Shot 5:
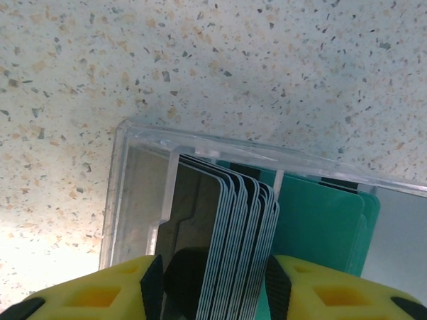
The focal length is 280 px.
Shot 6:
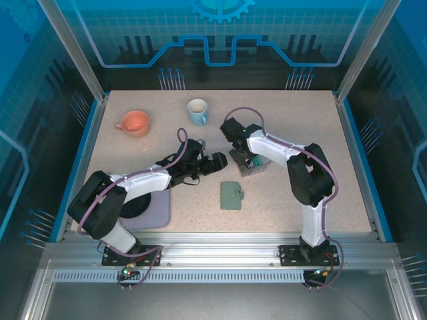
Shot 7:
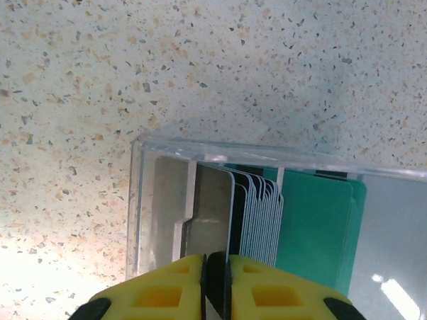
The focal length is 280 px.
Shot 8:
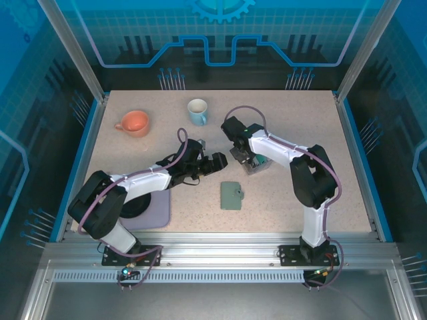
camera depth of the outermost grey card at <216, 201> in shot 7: 0.086 meters
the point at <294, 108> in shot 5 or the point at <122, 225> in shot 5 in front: the point at <122, 225> in shot 5
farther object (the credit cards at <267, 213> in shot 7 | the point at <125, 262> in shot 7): the point at <125, 262> in shot 7
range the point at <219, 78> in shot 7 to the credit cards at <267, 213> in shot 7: 0.080 meters
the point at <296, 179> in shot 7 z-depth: 0.107 meters
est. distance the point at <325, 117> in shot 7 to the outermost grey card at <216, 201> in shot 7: 0.114 meters
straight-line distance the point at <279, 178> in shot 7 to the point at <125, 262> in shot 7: 0.091 meters
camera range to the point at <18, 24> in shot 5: 0.103 meters
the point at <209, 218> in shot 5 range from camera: 0.077 meters
